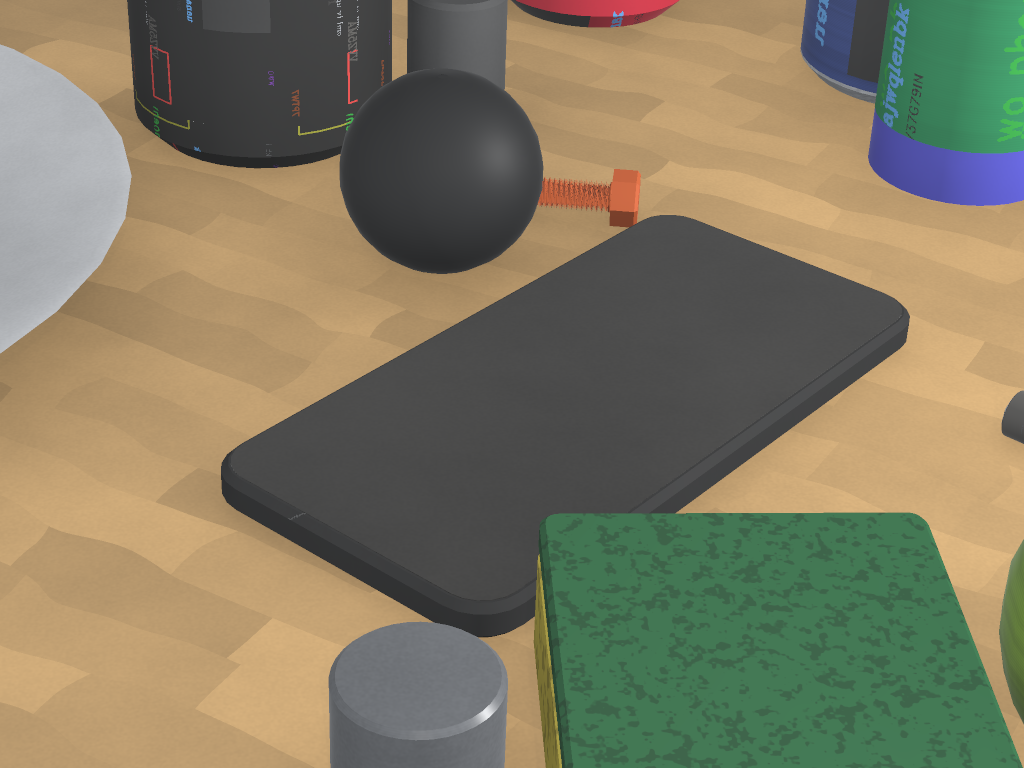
Please tell me the depth of the ball seen at 441,170 as seen from the camera. Reply in plain English. 44.8 centimetres or so.
From the camera, how far is the phone seen at 561,414? Reply in plain English. About 41.3 centimetres from the camera.
From the phone seen at 561,414, how far is the cylinder seen at 418,700? Reply in plain English. They're about 11.0 centimetres apart.
Distance of the cylinder seen at 418,700 from the lens? Reply in plain English. It's about 31.5 centimetres away.
Could you work out the distance between the ball seen at 441,170 and the spot at pixel 201,172? Reply in plain English. Best guess: 9.9 centimetres.
Let me check the distance from the spot at pixel 517,536 to the spot at pixel 274,511. Reply in plain English. Roughly 4.7 centimetres in a straight line.
Between the spot at pixel 517,536 and the spot at pixel 201,172, what's closest to the camera? Reply in plain English. Looks like the spot at pixel 517,536.
